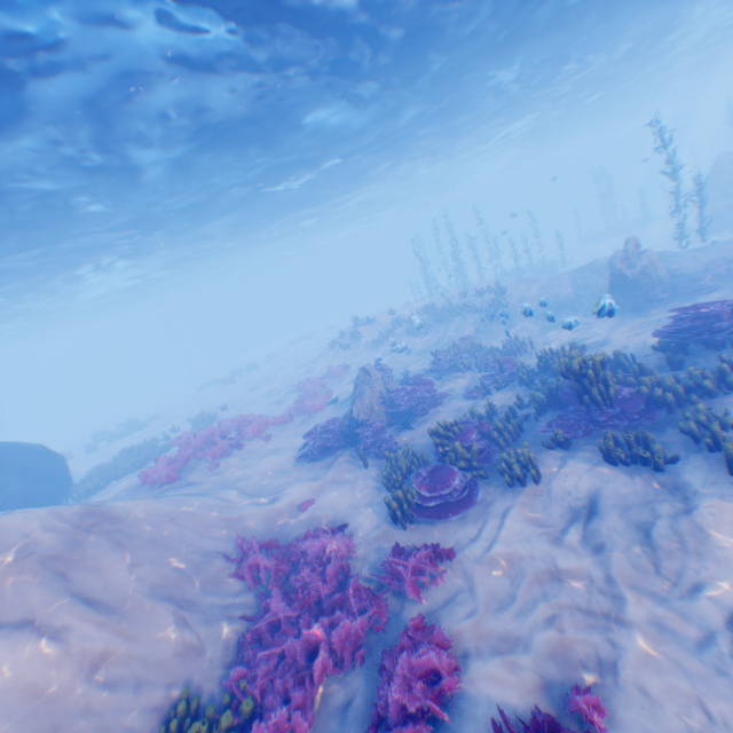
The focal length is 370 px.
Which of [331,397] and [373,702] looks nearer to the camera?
[373,702]

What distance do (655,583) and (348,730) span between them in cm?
488

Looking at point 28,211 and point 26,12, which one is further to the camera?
point 28,211

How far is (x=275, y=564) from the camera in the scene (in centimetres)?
812

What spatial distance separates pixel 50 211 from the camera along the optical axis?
1627 centimetres

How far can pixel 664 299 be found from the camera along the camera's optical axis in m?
15.3

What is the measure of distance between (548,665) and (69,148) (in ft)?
60.4

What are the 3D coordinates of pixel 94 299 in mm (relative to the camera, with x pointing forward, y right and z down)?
(39438, -29270, -7210)

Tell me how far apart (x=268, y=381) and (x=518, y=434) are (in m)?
23.2

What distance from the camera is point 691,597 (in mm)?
5094

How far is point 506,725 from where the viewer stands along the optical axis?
4145mm

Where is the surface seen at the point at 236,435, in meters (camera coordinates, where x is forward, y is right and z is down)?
(15.77, -5.59, 2.98)

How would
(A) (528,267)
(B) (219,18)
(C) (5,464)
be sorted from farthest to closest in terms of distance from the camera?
(A) (528,267) > (C) (5,464) > (B) (219,18)

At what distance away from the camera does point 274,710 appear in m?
5.20

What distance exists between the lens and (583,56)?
21.5m

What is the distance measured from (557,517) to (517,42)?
20.4 m

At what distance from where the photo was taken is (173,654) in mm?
5918

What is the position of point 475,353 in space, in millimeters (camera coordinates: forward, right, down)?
(16219, 4840, -583)

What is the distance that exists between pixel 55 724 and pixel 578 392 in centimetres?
1043

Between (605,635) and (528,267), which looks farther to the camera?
(528,267)

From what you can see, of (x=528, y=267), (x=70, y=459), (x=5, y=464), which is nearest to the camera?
(x=5, y=464)

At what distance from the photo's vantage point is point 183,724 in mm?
5051

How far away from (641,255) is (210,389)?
3435 centimetres
